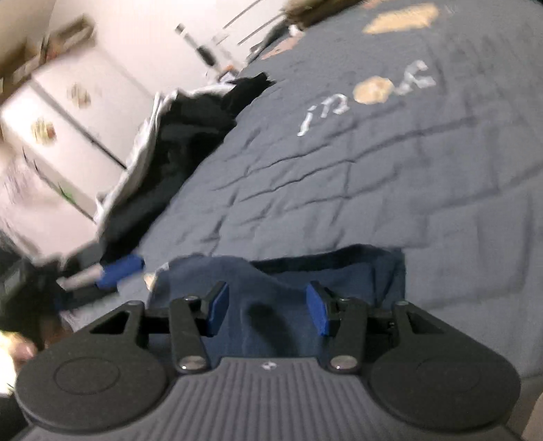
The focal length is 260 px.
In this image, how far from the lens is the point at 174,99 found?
0.515 meters

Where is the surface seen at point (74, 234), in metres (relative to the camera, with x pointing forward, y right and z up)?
(1.813, -1.759, -0.118)

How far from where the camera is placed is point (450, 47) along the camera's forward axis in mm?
233

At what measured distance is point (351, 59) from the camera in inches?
15.92

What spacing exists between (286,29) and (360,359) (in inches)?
61.43

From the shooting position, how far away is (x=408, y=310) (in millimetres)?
78

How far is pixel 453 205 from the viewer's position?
144 mm

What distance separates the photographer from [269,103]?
1.667 feet

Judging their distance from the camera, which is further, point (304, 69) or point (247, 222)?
point (304, 69)

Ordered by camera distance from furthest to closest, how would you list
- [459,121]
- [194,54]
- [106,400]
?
[194,54], [459,121], [106,400]

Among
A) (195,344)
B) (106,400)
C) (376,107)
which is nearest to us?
(106,400)

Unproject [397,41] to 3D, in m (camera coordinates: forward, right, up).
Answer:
(0.343, 0.229, 0.326)

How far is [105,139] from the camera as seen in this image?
1726 millimetres

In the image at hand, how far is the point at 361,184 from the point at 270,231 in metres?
0.097

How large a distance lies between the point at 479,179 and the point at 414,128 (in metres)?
0.091

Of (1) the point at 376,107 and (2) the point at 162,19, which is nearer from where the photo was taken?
(1) the point at 376,107

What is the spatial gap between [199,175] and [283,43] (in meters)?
0.941

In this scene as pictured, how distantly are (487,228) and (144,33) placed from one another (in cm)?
240.2

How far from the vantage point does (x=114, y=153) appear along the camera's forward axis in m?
1.784

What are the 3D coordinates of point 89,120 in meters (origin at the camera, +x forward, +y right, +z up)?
(1.617, -1.487, 0.828)

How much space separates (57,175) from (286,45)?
184.5cm

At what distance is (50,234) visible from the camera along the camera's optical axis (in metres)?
1.640

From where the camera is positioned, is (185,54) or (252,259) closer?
(252,259)
